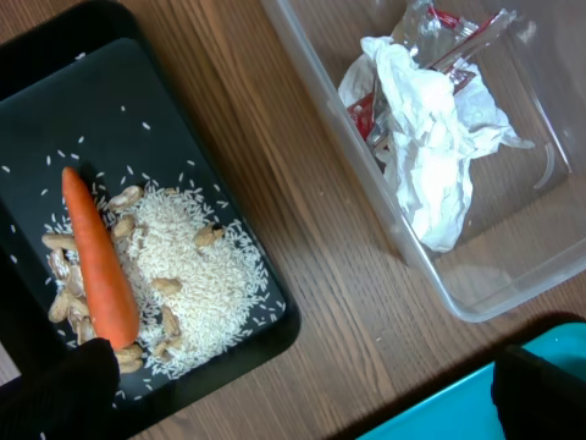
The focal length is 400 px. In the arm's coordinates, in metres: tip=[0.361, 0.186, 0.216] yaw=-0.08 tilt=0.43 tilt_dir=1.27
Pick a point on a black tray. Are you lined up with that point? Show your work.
Black tray: at (38, 95)
Where the gripper would land: (276, 252)
Gap right in the picture ≈ -0.177 m
Gap up in the picture ≈ 0.116 m
Picture right, in the arm's axes = (cos(yaw), sin(yaw)) = (cos(-0.08), sin(-0.08)) = (0.997, -0.080)
Picture up, in the arm's axes = (-sin(yaw), cos(yaw)) = (0.080, 0.997)
Move = gap right · picture right + gap up · picture up = -0.177 · (0.997, -0.080) + 0.116 · (0.080, 0.997) = (-0.167, 0.130) m
Goal = tip + move = (0.361, 0.186) + (-0.167, 0.130) = (0.194, 0.316) m
Length of the move = √((-0.167)² + 0.130²) = 0.212 m
Lined up (within 0.02 m)? 0.212 ≥ 0.02, so no
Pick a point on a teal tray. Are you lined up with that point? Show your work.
Teal tray: at (455, 414)
Where the gripper would land: (276, 252)
Gap right in the picture ≈ 0.152 m
Gap up in the picture ≈ -0.136 m
Picture right, in the arm's axes = (cos(yaw), sin(yaw)) = (cos(-0.08), sin(-0.08)) = (0.997, -0.080)
Picture up, in the arm's axes = (-sin(yaw), cos(yaw)) = (0.080, 0.997)
Move = gap right · picture right + gap up · picture up = 0.152 · (0.997, -0.080) + (-0.136) · (0.080, 0.997) = (0.141, -0.148) m
Goal = tip + move = (0.361, 0.186) + (0.141, -0.148) = (0.502, 0.038) m
Length of the move = √(0.141² + (-0.148)²) = 0.204 m
Lined up (within 0.02 m)? 0.204 ≥ 0.02, so no
